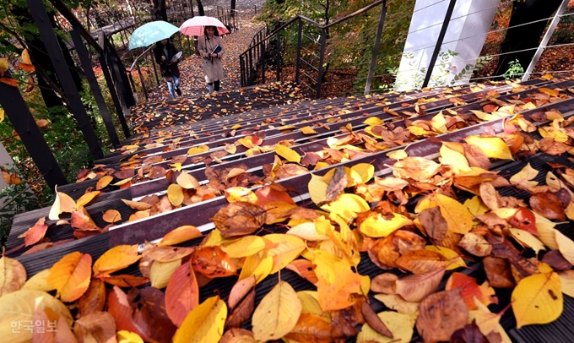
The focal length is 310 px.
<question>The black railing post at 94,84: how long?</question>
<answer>Estimated 1.20 m.</answer>
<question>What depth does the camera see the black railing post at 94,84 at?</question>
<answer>About 2.88 m from the camera.</answer>
